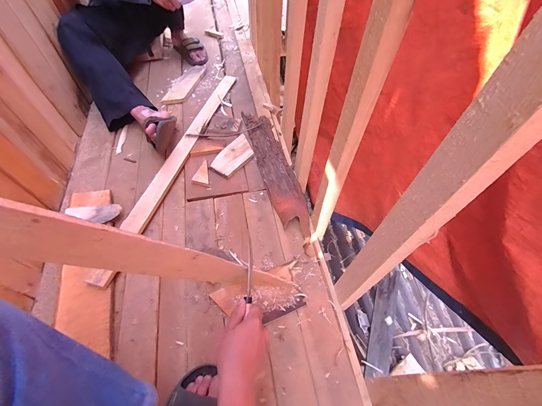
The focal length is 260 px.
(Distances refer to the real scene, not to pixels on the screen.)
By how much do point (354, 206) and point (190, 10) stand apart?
147.9cm

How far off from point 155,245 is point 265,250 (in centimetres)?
42.7

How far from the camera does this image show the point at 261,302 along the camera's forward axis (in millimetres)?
637

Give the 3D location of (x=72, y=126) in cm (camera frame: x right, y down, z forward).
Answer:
(-68.4, -26.4, 90.6)

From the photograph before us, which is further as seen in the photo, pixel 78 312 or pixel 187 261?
pixel 78 312

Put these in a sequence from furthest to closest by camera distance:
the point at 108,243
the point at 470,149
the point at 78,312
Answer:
the point at 78,312, the point at 108,243, the point at 470,149

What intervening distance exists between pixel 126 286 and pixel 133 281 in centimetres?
1.8

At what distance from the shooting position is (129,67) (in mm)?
1217

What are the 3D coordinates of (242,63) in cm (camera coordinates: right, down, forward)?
(-13.5, -66.7, 125.2)

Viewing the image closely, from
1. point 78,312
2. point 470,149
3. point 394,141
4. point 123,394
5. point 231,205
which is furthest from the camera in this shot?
point 394,141

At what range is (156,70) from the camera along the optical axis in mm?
1217

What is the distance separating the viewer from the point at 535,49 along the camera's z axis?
0.582 ft

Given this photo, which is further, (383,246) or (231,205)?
(231,205)

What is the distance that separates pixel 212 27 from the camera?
1.471 m

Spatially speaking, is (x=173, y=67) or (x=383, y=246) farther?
(x=173, y=67)

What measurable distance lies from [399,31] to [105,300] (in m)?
0.777

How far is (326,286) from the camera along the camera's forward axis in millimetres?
671

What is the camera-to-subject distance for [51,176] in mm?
757

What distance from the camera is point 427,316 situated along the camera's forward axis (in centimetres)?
115.8

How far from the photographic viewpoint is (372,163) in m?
1.139

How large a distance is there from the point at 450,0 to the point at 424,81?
0.698 feet

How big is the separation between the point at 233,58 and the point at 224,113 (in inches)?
16.79

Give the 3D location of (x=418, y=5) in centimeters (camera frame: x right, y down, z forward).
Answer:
(39.7, -53.3, 71.0)
